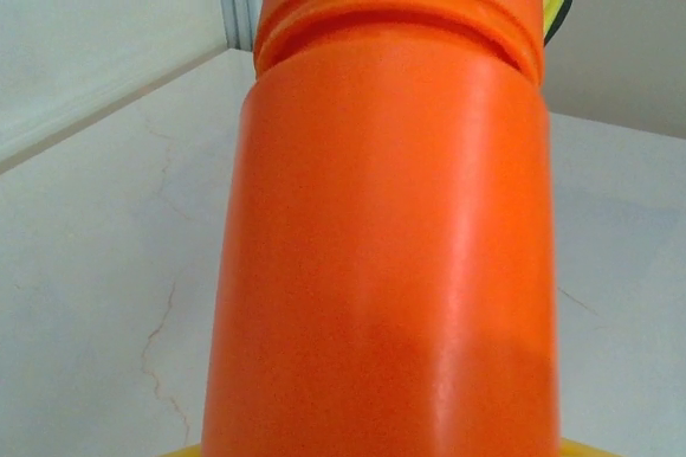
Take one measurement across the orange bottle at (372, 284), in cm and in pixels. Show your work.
Physical size ≈ 4.7 cm
Opposite edges: (220, 284), (552, 284)
Size in pixels = 552 − 220 = 332 px
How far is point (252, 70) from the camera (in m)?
0.578
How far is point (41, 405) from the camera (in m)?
0.243
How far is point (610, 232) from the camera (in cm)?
37.7
